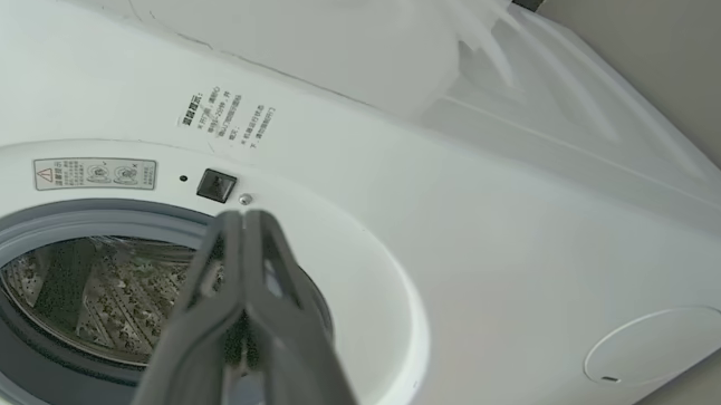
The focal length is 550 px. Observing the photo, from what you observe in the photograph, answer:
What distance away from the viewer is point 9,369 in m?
0.477

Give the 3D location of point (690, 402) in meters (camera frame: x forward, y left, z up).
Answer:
(0.569, -0.296, -0.182)

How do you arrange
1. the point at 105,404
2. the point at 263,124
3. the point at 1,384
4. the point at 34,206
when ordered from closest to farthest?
the point at 263,124 < the point at 34,206 < the point at 1,384 < the point at 105,404

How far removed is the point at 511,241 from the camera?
40.5 cm

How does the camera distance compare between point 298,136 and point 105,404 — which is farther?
point 105,404

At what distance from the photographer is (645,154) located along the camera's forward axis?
520mm

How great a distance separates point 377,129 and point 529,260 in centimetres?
16.4

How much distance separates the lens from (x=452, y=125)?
1.172 ft

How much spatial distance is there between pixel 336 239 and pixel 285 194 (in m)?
0.057

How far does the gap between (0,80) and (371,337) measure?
0.354m

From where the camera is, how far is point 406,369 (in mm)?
517

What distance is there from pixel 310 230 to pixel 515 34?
413mm

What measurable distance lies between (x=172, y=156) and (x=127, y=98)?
59mm

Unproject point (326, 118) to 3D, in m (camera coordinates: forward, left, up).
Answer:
(0.316, 0.020, 0.048)

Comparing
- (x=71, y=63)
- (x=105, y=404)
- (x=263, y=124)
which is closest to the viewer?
(x=71, y=63)

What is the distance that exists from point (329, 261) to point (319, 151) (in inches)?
4.65

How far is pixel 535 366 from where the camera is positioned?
513 mm

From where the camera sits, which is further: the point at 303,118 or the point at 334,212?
the point at 334,212

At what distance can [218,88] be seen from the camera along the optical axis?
0.293 metres

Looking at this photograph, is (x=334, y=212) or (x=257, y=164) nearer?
(x=257, y=164)

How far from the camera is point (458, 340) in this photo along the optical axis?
0.472 m

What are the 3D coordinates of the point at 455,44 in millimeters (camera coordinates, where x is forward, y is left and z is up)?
(516, -82, 141)

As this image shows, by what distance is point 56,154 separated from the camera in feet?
1.055
